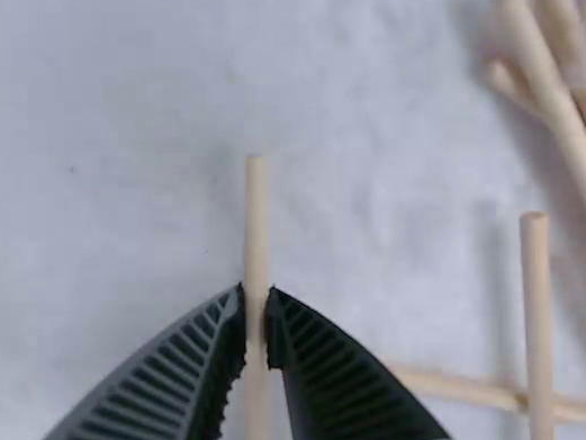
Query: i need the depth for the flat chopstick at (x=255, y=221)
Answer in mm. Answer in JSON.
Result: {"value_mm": 119}
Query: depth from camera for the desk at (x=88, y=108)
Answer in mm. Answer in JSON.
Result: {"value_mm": 109}
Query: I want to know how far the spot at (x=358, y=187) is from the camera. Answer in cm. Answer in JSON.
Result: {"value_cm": 11.8}
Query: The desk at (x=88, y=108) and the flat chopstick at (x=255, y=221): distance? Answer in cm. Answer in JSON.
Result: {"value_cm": 4.4}
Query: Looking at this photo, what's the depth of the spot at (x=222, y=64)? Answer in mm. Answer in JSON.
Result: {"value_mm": 105}
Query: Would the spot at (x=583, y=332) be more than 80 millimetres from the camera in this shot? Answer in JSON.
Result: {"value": true}
